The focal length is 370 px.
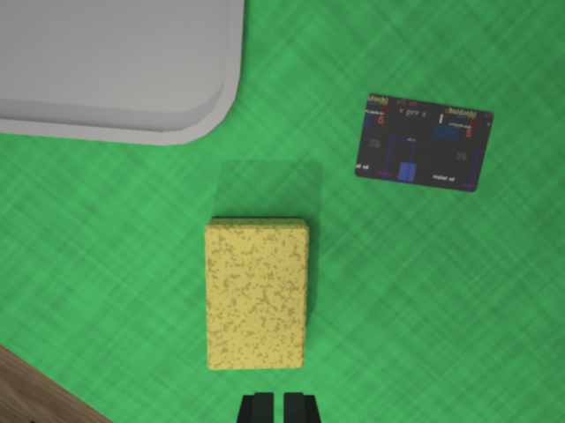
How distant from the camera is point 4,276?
24.3cm

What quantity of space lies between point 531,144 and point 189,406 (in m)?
0.304

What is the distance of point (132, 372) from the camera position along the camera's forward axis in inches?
10.31

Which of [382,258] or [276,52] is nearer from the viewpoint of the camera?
[276,52]

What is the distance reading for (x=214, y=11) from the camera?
21.7 centimetres

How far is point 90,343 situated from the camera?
0.256 m

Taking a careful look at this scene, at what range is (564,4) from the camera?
232 millimetres

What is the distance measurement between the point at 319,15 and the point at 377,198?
12.1 centimetres

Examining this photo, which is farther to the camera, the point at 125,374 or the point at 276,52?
the point at 125,374

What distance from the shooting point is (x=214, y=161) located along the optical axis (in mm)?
237

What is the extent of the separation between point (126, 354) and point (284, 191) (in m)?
0.160

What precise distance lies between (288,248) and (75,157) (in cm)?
14.6

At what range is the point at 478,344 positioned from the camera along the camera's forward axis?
0.904 ft

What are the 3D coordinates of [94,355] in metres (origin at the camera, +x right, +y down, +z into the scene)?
(-0.132, 0.101, 0.257)

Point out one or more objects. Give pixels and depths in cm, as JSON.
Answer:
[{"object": "sponge", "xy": [256, 292], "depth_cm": 22.6}, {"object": "card", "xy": [423, 143], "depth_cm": 24.3}]

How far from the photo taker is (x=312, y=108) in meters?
0.235

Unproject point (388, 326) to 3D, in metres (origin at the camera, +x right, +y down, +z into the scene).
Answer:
(0.078, 0.084, 0.268)
